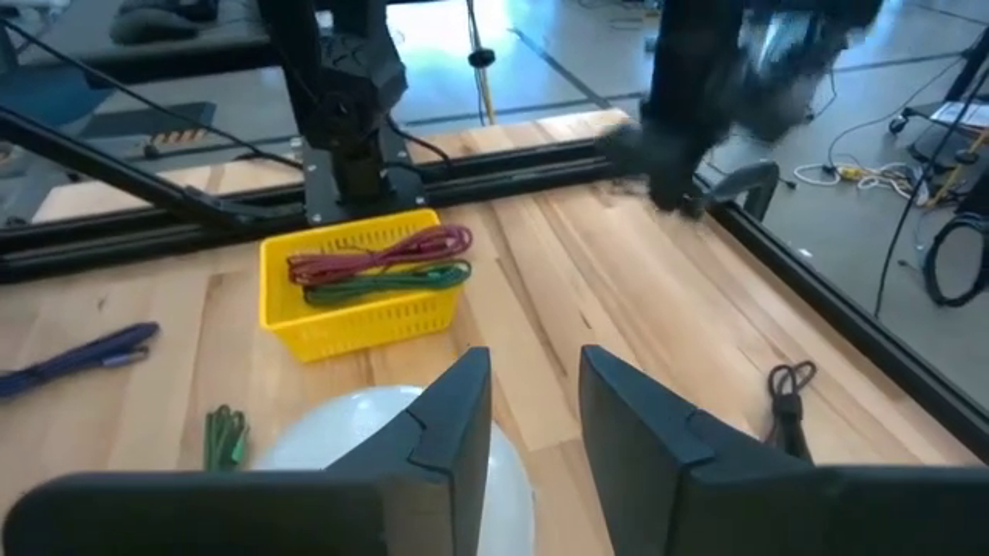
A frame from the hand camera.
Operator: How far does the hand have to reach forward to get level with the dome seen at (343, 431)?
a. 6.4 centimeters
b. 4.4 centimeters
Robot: b
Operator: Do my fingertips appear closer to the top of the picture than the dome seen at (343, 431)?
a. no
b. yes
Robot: b
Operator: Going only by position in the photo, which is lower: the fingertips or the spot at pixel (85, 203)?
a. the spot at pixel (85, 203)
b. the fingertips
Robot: b
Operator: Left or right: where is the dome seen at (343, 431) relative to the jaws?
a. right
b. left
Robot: b
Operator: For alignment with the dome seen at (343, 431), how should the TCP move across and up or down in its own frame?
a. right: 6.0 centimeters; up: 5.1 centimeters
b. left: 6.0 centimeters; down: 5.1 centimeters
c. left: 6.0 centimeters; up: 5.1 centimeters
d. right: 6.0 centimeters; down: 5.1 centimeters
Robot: b
